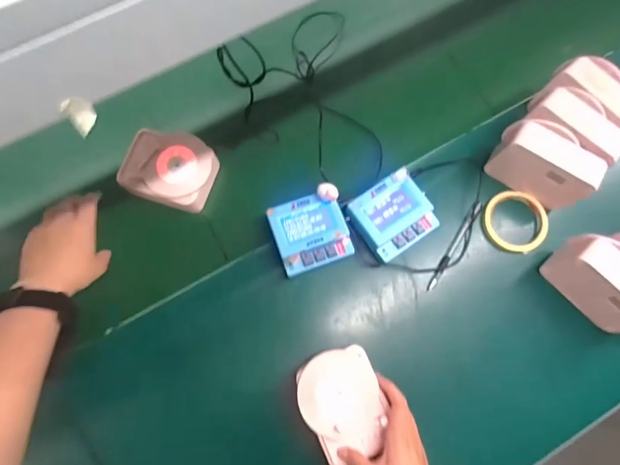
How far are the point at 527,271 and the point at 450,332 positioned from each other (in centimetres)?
15.0

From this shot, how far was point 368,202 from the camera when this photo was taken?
0.534 m

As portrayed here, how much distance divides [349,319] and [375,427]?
0.146 metres

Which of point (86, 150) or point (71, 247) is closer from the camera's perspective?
point (71, 247)

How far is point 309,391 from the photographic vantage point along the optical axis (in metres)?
0.468

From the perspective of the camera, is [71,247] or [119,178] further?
[119,178]

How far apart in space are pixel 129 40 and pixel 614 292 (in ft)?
2.203

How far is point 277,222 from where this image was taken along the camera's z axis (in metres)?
0.534

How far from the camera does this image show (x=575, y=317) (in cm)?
55.3

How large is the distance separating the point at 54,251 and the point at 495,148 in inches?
23.61

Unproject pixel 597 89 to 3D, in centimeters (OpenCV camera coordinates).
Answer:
(40.2, -20.1, 52.6)

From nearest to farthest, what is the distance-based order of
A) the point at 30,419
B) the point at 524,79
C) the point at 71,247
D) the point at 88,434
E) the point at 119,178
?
the point at 30,419, the point at 71,247, the point at 88,434, the point at 119,178, the point at 524,79

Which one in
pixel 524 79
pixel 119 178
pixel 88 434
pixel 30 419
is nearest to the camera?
pixel 30 419

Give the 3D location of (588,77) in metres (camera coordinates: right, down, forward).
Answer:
(0.389, -0.217, 0.526)

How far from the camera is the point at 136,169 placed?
554mm

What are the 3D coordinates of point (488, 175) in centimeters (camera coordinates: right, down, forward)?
(27.6, -8.8, 58.3)

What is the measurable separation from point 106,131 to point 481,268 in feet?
2.026

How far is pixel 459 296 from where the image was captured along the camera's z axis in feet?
1.848

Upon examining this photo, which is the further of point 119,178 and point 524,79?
point 524,79

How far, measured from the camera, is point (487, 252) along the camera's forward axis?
0.569 metres

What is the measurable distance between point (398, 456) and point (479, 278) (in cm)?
28.0

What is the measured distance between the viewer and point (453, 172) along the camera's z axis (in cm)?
58.8

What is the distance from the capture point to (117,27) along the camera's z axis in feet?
1.440
